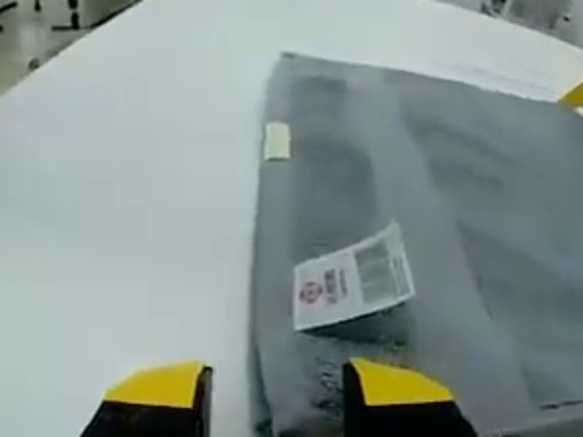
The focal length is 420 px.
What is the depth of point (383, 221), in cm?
21.5
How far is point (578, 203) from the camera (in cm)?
26.2
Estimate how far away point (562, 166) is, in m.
0.307
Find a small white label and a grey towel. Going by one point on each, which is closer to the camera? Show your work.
Small white label: pixel (349, 283), depth ≈ 15.8 cm
Grey towel: pixel (570, 303), depth ≈ 17.8 cm
Comparison: 15.8 < 17.8
Closer: small white label
